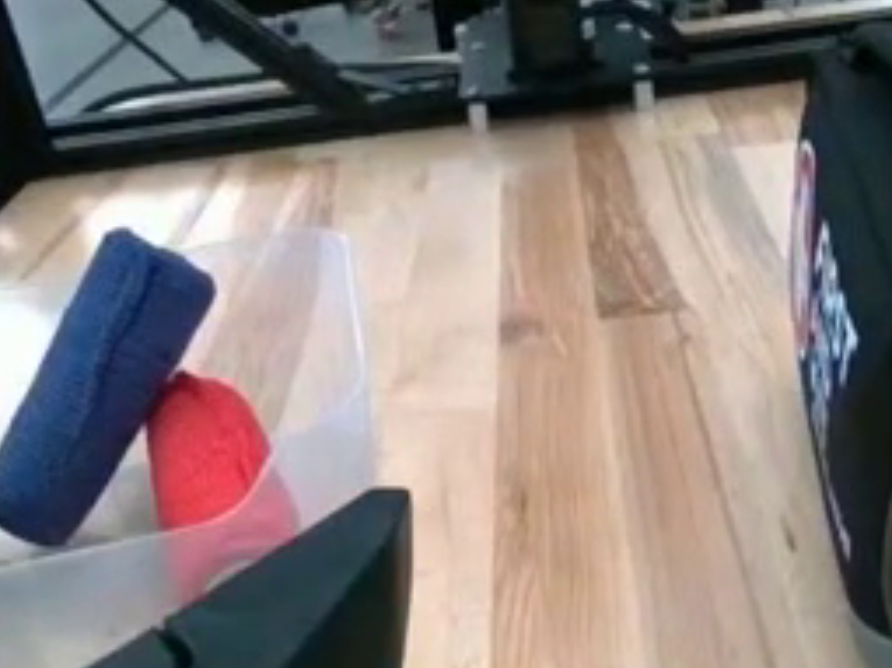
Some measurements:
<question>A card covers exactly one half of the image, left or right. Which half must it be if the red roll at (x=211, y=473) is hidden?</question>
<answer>left</answer>
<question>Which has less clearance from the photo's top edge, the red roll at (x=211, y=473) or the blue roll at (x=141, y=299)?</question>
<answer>the blue roll</answer>
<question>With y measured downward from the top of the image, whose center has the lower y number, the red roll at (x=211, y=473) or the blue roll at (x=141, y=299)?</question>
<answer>the blue roll</answer>
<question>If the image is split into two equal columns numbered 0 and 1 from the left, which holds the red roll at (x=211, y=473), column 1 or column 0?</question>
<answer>column 0</answer>
